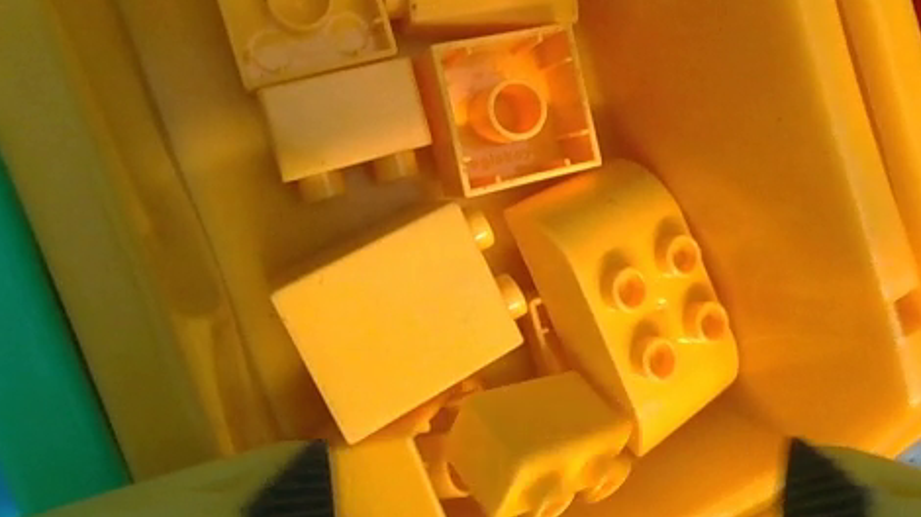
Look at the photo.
1. If the aim is to nudge the yellow brick at (394, 316) so it ends up nearer the yellow lego at (612, 253), should the gripper contact the yellow brick at (394, 316) on its right or left side from the camera's perspective?
left
2. To approach the yellow brick at (394, 316) from the side facing the yellow lego at (612, 253), do I come in from the left or right, in the camera view?
right
